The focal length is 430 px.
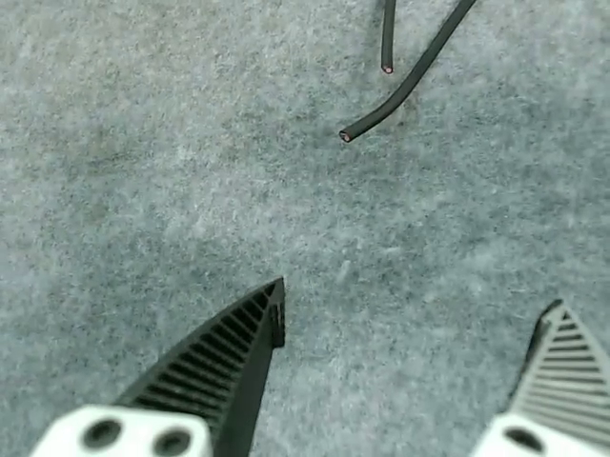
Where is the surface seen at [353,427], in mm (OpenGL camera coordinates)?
(18, -74, -160)

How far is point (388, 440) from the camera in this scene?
157 millimetres

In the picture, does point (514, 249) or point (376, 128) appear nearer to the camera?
point (514, 249)

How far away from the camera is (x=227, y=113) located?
0.658 feet

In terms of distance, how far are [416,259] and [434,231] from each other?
13 mm

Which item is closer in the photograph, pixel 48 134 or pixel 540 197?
pixel 540 197

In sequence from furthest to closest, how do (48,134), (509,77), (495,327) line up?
(48,134) > (509,77) > (495,327)

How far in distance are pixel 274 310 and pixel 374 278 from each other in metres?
0.062

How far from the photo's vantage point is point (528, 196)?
16.6 cm

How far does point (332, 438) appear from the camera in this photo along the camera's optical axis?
0.526 ft

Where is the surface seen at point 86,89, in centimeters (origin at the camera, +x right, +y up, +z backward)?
(-11.1, 7.1, -22.0)

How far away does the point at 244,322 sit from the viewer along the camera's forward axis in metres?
0.113

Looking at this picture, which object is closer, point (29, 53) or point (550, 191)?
point (550, 191)

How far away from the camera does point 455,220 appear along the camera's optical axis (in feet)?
0.556

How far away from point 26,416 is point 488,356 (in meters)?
0.193

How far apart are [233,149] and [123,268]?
73mm

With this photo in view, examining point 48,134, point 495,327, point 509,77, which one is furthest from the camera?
point 48,134

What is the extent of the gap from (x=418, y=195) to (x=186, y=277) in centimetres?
10.4

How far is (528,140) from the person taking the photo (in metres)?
0.171

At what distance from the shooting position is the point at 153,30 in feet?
0.723

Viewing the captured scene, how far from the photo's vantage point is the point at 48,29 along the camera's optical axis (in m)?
0.235

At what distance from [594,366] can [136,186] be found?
0.604 ft

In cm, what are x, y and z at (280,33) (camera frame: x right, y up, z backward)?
(-1.1, 9.2, -20.5)
